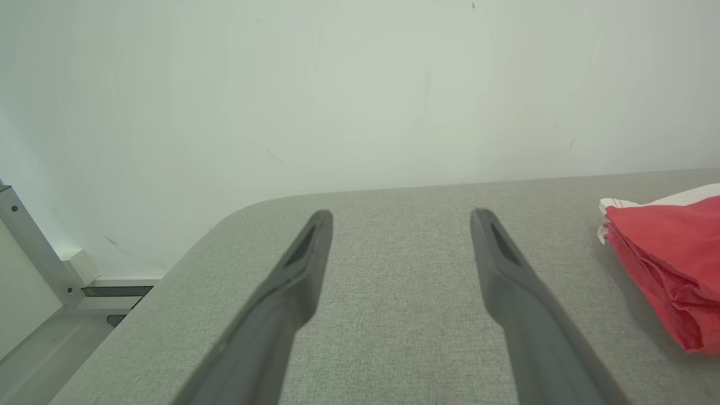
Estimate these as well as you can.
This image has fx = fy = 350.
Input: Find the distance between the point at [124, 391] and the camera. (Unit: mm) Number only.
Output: 288
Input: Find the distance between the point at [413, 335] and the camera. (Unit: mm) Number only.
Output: 274
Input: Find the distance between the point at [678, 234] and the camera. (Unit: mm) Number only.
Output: 244
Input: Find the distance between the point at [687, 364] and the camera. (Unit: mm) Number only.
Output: 205
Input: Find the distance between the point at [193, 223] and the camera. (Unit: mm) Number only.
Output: 828
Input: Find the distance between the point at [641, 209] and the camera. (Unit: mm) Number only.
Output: 288
